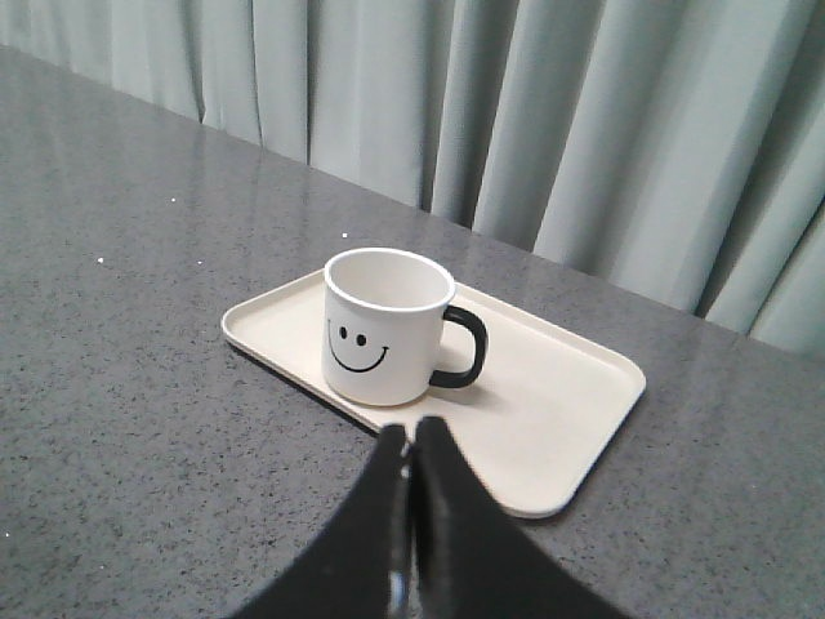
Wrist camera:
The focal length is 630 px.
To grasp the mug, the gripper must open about 11 centimetres.
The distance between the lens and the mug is 50 centimetres.
